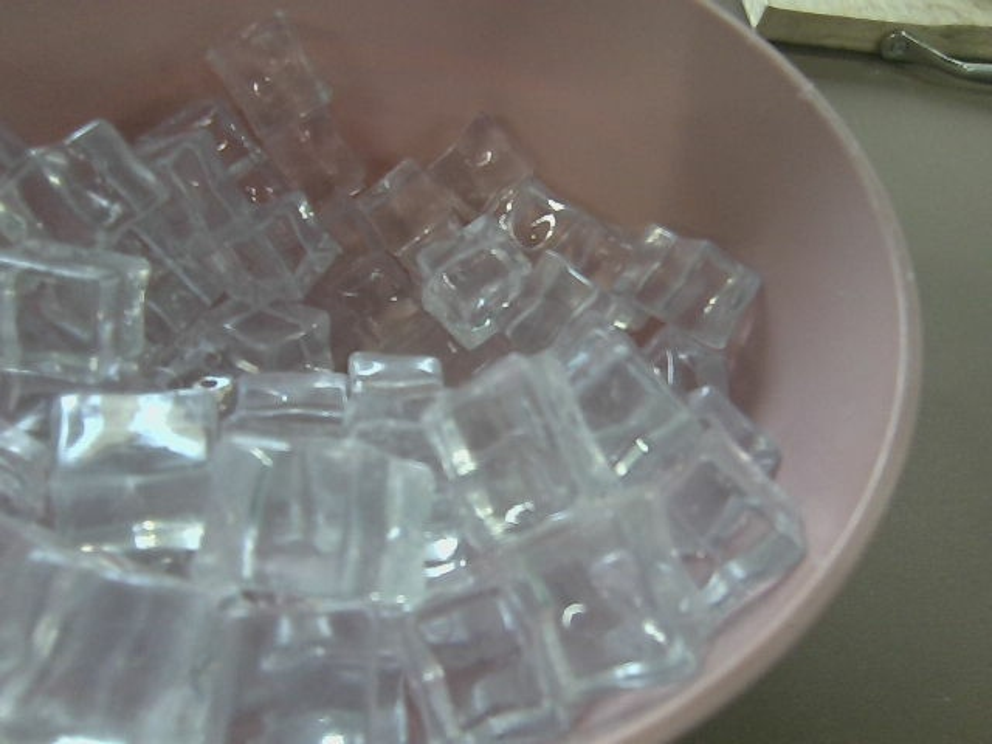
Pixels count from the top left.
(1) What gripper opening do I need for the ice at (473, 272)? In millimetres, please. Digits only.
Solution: 33
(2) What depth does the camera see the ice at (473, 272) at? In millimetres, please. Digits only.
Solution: 211
